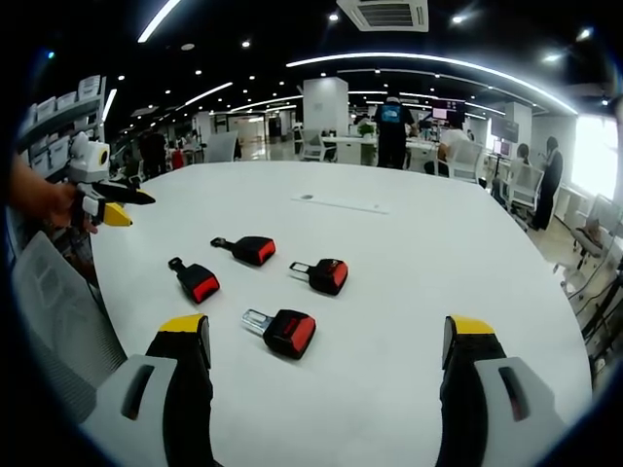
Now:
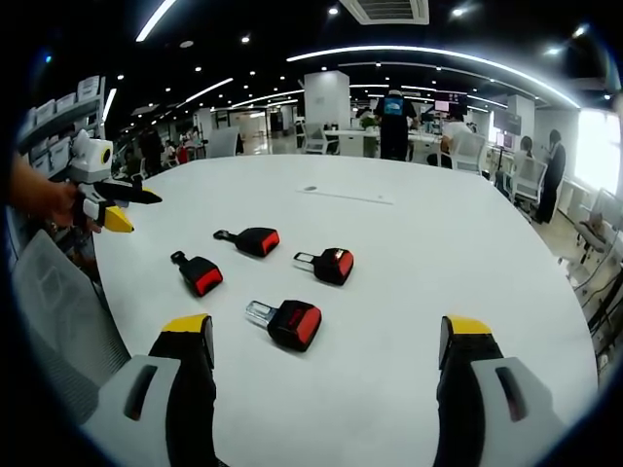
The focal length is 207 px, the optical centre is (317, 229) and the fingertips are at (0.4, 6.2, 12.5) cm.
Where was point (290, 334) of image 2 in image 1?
[285, 343]
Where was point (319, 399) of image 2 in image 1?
[314, 405]
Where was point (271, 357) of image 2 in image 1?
[266, 364]
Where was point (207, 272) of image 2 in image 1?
[205, 280]
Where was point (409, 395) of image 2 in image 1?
[406, 402]
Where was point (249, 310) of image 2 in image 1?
[246, 318]
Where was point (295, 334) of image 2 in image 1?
[290, 342]
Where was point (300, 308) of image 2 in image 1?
[295, 318]
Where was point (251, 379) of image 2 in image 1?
[247, 385]
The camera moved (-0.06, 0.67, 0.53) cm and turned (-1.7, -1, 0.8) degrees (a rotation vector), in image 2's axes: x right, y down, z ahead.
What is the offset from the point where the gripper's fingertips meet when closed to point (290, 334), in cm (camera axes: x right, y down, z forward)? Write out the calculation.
In image 1: (285, 343)
Lens distortion: too large to triangulate
Estimated depth ≈ 19.0 cm
Right of the camera ≈ -2.8 cm
Down from the camera ≈ 10.8 cm
Offset = (right, down, depth) - fingertips = (-2.8, 10.8, 19.0) - (0.4, 6.2, 12.5) = (-3.2, 4.6, 6.5) cm
Between the fingers? no
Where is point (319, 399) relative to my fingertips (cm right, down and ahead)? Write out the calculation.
In image 1: (314, 405)
Lens distortion: too large to triangulate
Estimated depth ≈ 14.6 cm
Right of the camera ≈ 0.2 cm
Down from the camera ≈ 16.1 cm
Offset = (right, down, depth) - fingertips = (0.2, 16.1, 14.6) - (0.4, 6.2, 12.5) = (-0.2, 9.9, 2.1) cm
Between the fingers? no
